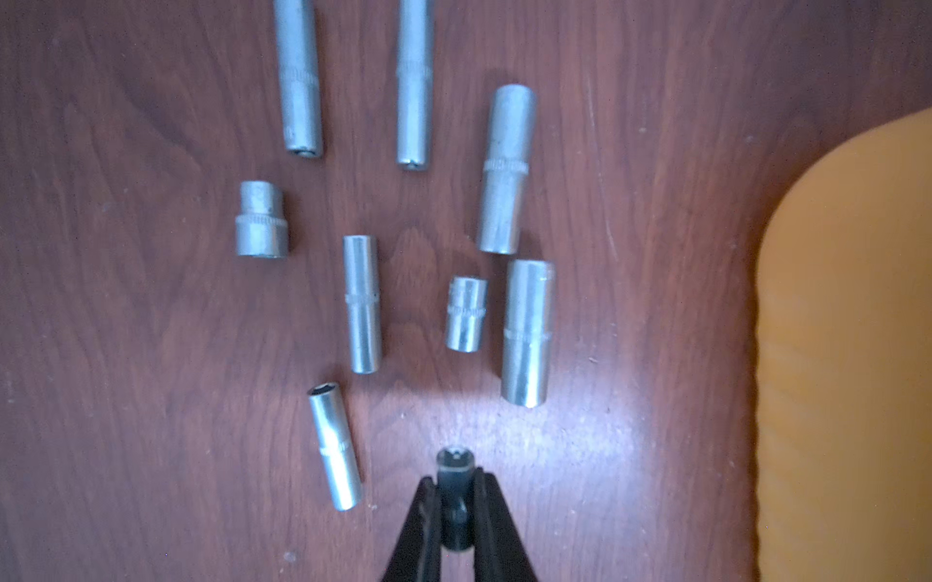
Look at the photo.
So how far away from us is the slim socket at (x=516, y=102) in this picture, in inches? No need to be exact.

4 inches

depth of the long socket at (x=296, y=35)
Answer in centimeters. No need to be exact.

10 centimeters

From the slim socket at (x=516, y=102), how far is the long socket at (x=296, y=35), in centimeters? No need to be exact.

7 centimeters

